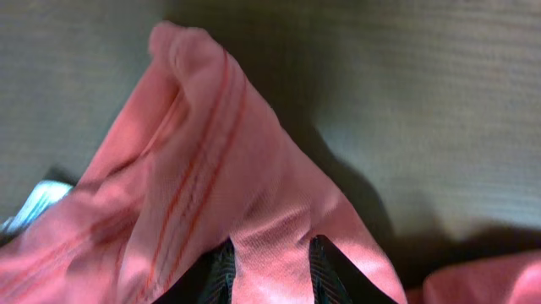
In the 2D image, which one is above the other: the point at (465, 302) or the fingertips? the fingertips
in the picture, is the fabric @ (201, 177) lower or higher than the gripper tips higher
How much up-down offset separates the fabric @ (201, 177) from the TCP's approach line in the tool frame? up by 0.9 in
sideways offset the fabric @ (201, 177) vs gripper left by 0.9 in
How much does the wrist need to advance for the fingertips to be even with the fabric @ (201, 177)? approx. 0.4 in
